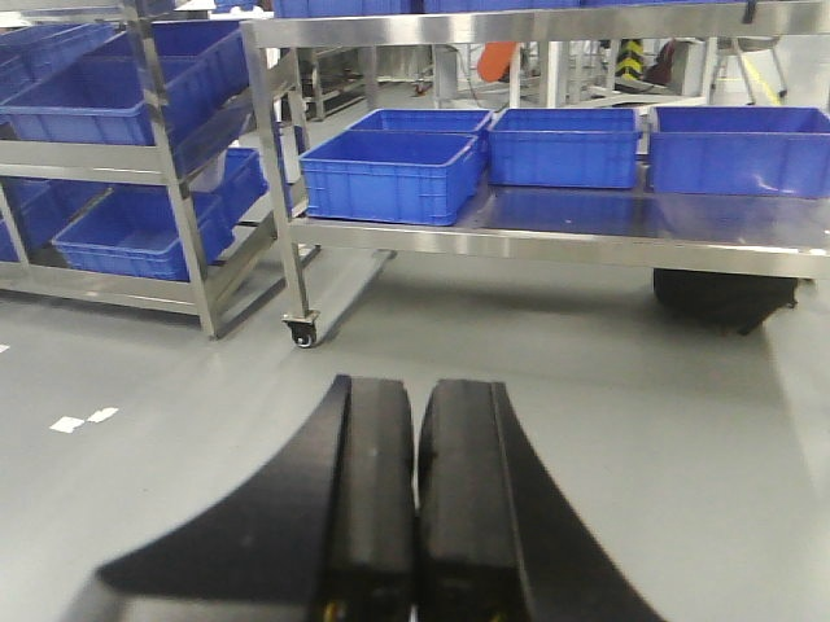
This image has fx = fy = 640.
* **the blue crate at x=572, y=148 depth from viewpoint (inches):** 67.9
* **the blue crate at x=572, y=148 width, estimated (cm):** 37.8
